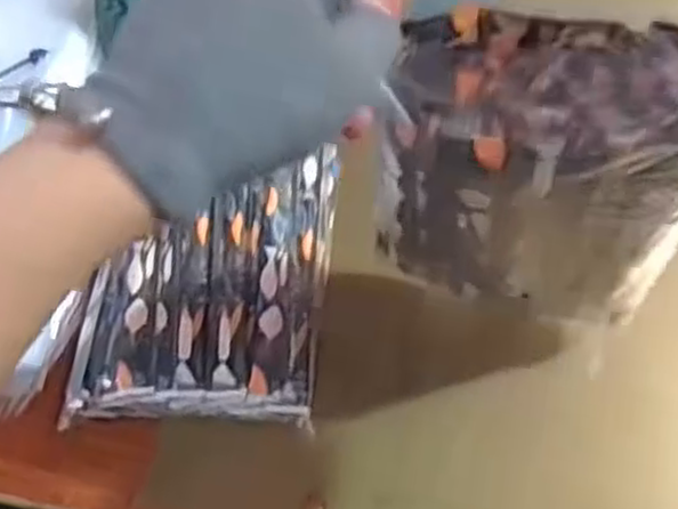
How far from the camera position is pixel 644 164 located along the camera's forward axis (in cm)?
29.7

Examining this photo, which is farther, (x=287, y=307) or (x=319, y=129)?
(x=287, y=307)

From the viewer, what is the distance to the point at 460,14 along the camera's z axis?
31.0 centimetres

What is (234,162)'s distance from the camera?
23.5 cm

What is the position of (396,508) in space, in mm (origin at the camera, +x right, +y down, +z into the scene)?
(32, 144, 500)

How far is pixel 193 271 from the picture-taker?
1.728 feet

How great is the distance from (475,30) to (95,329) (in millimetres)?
331

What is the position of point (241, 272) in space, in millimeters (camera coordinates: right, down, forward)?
(-62, 10, 526)

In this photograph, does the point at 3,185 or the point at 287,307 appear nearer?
the point at 3,185

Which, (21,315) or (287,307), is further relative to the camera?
(287,307)

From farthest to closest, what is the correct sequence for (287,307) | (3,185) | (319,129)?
(287,307) > (319,129) > (3,185)

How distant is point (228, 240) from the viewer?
1.758ft

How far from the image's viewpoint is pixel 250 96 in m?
0.23

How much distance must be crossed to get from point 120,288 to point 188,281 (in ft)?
0.15

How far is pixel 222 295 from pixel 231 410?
2.74 inches

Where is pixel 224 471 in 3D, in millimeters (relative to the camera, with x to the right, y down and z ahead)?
(-70, 130, 519)

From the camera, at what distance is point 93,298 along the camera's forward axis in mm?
545

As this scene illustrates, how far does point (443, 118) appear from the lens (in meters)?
0.30

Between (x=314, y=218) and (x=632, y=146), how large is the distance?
29.0 centimetres

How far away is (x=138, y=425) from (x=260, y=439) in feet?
0.34

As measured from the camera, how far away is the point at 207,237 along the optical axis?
0.54 m

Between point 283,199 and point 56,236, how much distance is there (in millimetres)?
321

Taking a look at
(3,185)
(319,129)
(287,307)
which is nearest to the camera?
(3,185)
